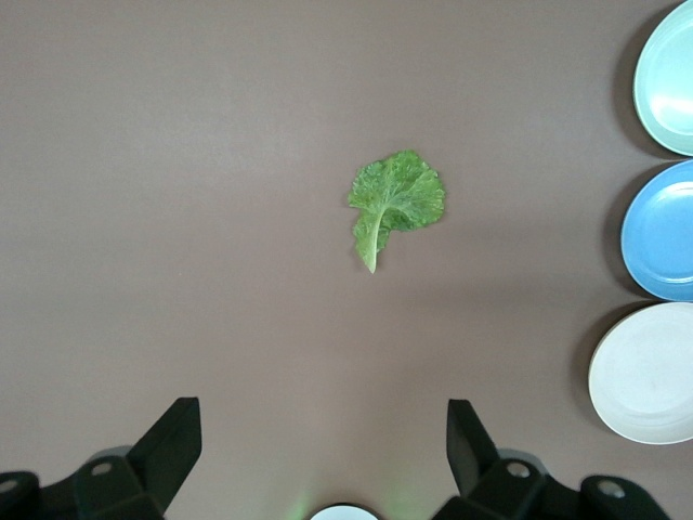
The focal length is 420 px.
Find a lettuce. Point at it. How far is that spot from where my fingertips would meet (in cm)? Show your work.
Where the fingertips would meet: at (323, 423), depth: about 16.4 cm
Lettuce: at (397, 194), depth: about 57.8 cm
Ahead = object depth - fingertip depth = 57.8 - 16.4 = 41.4 cm
Right of the fingertips: about 7.6 cm
Down from the fingertips: about -15.9 cm
Distance = sqrt(ahead^2 + right^2 + down^2) = sqrt(41.4^2 + 7.6^2 + (-15.9)^2) = 45.0 cm
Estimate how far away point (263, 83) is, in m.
0.570
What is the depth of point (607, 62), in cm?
55.0
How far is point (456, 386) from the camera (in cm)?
64.9
